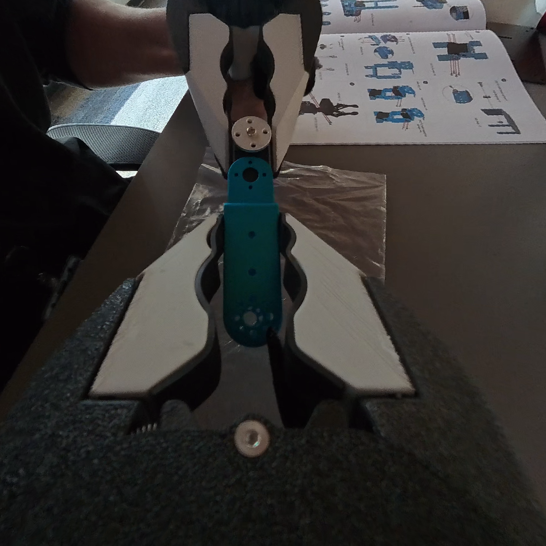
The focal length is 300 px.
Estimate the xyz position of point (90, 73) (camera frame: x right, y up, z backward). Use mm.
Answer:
(-209, 228, -311)

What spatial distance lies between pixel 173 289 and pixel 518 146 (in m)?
0.374

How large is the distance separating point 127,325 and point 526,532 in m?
0.084

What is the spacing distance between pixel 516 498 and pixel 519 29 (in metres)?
0.581

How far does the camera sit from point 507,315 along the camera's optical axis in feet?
0.756

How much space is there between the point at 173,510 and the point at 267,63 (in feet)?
0.682

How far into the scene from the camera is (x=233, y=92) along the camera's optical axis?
21.7cm

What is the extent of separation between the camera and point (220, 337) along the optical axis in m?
0.215

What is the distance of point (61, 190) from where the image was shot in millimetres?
267

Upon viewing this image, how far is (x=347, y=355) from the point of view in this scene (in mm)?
73

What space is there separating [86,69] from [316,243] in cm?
37.2

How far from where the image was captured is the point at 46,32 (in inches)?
10.68

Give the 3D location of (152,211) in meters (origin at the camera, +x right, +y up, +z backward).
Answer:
(-0.109, 0.057, -0.260)

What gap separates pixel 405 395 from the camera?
2.62 inches

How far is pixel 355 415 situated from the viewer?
68mm

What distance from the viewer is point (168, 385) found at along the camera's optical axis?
0.065m

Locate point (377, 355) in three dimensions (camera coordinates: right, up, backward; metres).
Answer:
(0.024, -0.019, -0.074)
